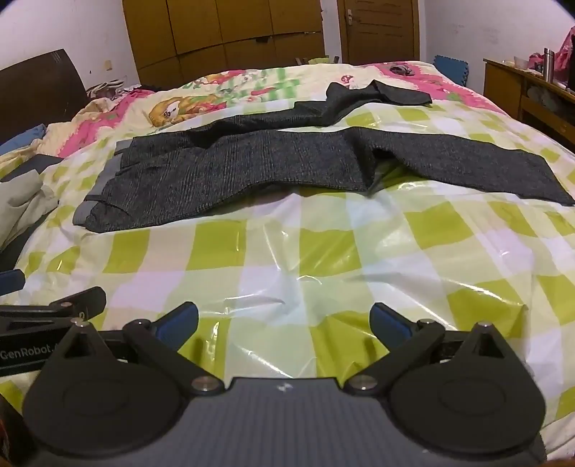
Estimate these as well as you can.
With the point at column 165, row 274 set to zero depth, the point at column 315, row 87 sits at 43.8 cm.
With the point at column 385, row 254 set to zero depth, the point at column 150, row 73 sits at 160.7 cm.
With the point at column 326, row 359 set to zero depth, the point at column 496, row 131 sits at 24.8 cm.
From the viewpoint of this photo, the point at column 207, row 217 is 28.8 cm away.
